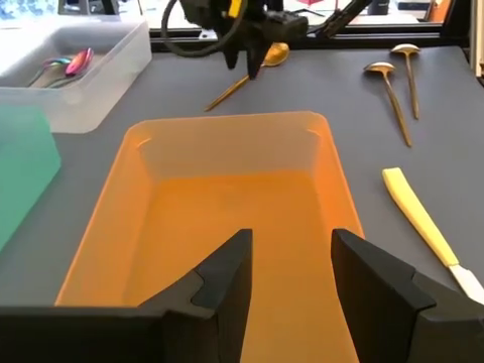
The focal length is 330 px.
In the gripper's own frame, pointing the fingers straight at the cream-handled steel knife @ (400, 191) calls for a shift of 4.8 inches to the right and 2.2 inches down.
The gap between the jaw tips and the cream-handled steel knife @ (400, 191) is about 9.3 inches.
